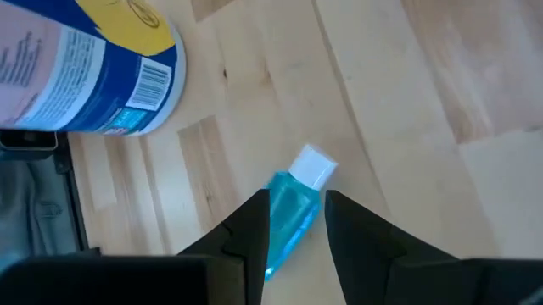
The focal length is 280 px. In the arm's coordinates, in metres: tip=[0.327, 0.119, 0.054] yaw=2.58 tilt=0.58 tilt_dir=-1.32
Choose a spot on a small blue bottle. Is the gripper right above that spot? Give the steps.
Small blue bottle: pixel (294, 185)
Going straight down, the gripper lands at: (334, 186)
Offset right in the picture ≈ -0.016 m
Offset up in the picture ≈ 0.002 m
Picture right, in the arm's axes = (cos(yaw), sin(yaw)) = (cos(2.58), sin(2.58)) = (-0.846, 0.533)
Picture up, in the arm's axes = (-sin(yaw), cos(yaw)) = (-0.533, -0.846)
Move = offset right · picture right + offset up · picture up = -0.016 · (-0.846, 0.533) + 0.002 · (-0.533, -0.846) = (0.012, -0.010) m
New position = tip + move = (0.327, 0.119) + (0.012, -0.010) = (0.339, 0.109) m
Length of the move = √(0.012² + (-0.010)²) = 0.016 m
Lined up (within 0.02 m)? 0.016 < 0.02, so yes
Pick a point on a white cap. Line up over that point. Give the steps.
White cap: pixel (314, 165)
Going straight down, the gripper lands at: (334, 186)
Offset right in the picture ≈ -0.005 m
Offset up in the picture ≈ 0.012 m
Picture right, in the arm's axes = (cos(yaw), sin(yaw)) = (cos(2.58), sin(2.58)) = (-0.846, 0.533)
Picture up, in the arm's axes = (-sin(yaw), cos(yaw)) = (-0.533, -0.846)
Move = offset right · picture right + offset up · picture up = -0.005 · (-0.846, 0.533) + 0.012 · (-0.533, -0.846) = (-0.002, -0.013) m
New position = tip + move = (0.327, 0.119) + (-0.002, -0.013) = (0.325, 0.106) m
Length of the move = √((-0.002)² + (-0.013)²) = 0.013 m
Lined up already (within 0.02 m)? 0.013 < 0.02, so yes
